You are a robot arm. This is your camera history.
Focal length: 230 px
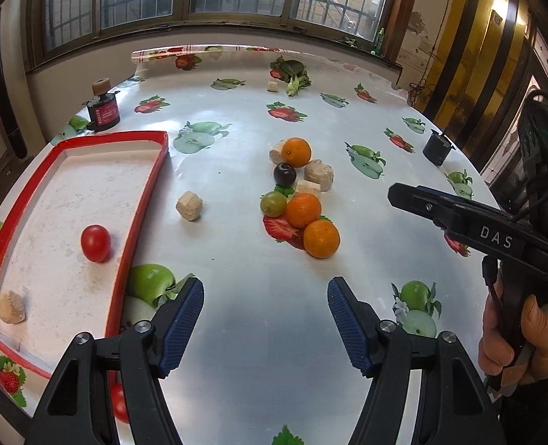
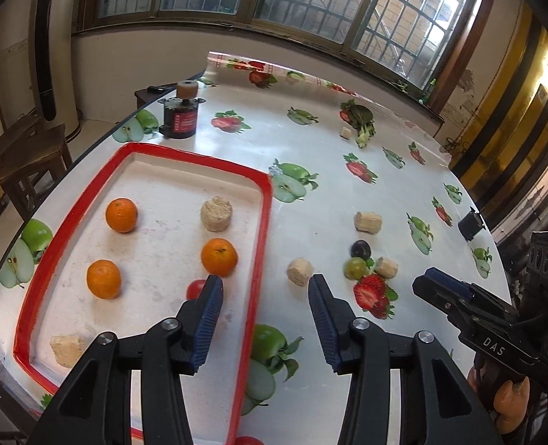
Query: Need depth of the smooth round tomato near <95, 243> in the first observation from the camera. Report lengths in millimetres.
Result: 153 millimeters.
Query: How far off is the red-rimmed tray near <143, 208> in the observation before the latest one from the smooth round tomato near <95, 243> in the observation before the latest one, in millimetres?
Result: 57 millimeters.
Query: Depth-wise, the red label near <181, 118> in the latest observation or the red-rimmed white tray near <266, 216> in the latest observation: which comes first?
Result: The red-rimmed white tray.
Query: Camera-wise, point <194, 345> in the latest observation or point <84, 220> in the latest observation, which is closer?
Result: Point <194, 345> in the latest observation.
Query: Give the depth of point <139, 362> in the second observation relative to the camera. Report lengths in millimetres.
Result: 61 millimeters.
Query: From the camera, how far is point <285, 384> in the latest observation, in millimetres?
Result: 166 millimeters.
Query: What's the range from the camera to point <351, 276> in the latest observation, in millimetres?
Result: 248 millimeters.
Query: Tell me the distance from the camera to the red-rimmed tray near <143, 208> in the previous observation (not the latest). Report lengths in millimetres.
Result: 189 millimeters.
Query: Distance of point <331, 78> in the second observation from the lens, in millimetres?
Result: 1100 millimeters.
